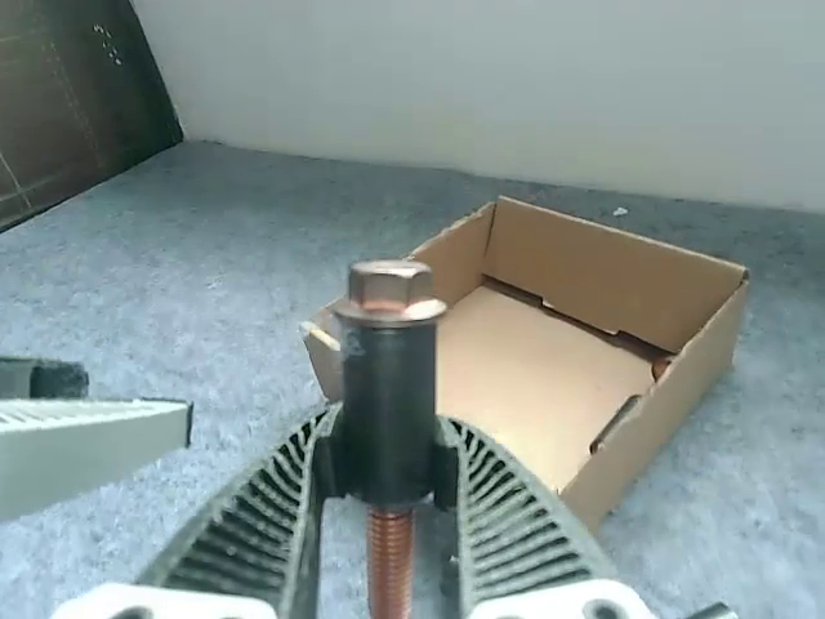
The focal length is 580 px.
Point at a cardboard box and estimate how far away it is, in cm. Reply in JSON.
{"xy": [569, 303], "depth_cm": 33.0}
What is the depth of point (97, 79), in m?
0.625
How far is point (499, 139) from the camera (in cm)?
48.9
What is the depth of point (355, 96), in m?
0.545
